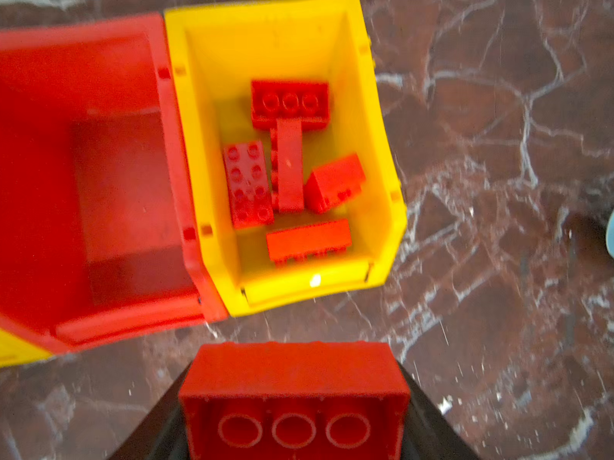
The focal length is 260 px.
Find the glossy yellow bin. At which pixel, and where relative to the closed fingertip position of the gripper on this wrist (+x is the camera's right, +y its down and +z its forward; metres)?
(387, 222), offset (0.055, -0.055, 0.070)

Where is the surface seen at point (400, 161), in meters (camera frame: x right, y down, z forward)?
(0.086, -0.059, 0.244)

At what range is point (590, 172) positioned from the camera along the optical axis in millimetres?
268

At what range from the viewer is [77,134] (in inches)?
8.12

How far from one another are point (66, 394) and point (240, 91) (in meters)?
0.271

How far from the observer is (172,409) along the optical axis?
0.215 ft

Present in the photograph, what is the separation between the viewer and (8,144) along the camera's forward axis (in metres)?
0.151

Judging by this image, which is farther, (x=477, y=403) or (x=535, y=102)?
(x=535, y=102)

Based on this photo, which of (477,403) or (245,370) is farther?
(477,403)

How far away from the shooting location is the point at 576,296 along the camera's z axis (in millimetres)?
258

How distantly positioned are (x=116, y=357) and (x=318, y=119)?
245 mm

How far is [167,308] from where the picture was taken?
0.169 meters

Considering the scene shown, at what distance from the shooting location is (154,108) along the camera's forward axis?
21.4 centimetres

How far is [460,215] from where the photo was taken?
9.77 inches

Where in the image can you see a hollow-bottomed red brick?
(286,366)

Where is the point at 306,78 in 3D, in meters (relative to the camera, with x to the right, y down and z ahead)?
(-0.001, -0.121, 0.220)

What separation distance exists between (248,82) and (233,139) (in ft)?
0.144

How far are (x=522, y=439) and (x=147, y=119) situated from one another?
425mm

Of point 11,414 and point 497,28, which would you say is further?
point 497,28
